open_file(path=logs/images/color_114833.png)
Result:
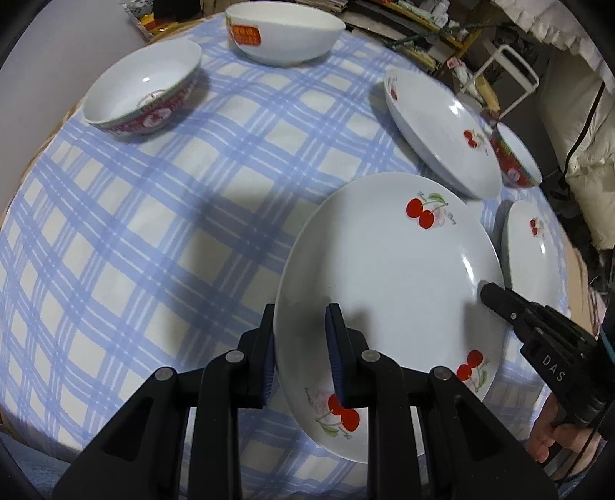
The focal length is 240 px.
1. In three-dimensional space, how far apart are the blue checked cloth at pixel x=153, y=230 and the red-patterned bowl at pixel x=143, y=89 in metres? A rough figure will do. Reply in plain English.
I get 0.16 m.
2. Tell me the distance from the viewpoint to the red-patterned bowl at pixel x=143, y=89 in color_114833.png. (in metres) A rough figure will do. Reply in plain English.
Close to 0.15 m.
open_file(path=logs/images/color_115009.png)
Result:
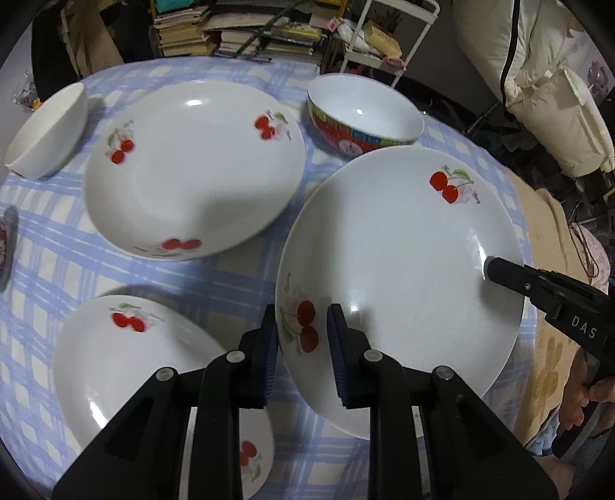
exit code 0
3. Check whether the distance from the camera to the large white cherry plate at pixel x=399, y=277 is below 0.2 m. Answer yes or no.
yes
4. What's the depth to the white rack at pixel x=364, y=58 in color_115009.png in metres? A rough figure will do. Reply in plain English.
Around 0.52 m.
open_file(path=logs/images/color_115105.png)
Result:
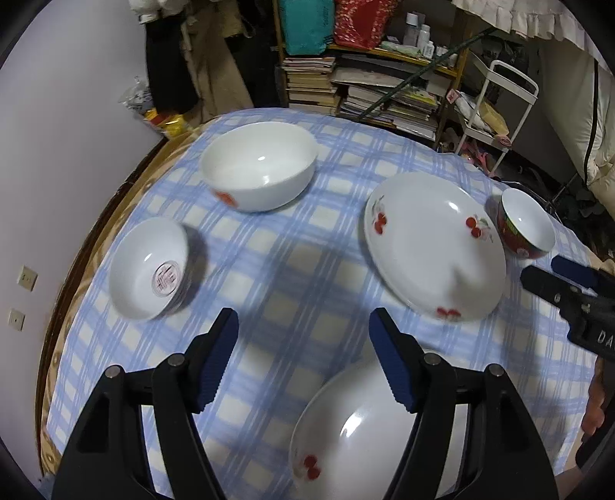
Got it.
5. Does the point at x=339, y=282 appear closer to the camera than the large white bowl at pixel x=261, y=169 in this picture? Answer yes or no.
yes
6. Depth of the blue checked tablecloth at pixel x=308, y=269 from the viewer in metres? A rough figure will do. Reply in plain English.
Estimated at 0.24 m.
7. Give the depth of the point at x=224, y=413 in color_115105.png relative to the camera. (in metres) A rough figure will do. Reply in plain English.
The depth is 0.18 m.
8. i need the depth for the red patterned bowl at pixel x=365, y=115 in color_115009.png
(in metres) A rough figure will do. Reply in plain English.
It's 0.23 m away.
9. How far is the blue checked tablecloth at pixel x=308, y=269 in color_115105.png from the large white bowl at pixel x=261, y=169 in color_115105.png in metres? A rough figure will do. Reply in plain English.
About 0.15 m.
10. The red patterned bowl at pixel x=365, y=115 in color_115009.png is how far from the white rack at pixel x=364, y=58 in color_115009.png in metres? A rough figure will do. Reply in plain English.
It comes to 0.52 m.
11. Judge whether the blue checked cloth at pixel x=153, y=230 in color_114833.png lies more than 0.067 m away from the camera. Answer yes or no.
yes
